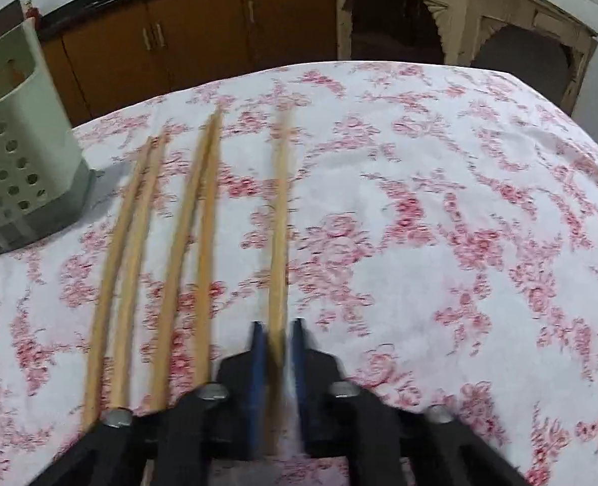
- distance from camera to the point at x=191, y=358: 122 millimeters
- greater camera distance (the point at x=493, y=183, the point at x=371, y=331): The point at x=493, y=183
- the point at x=318, y=439 range from camera: 64 millimeters
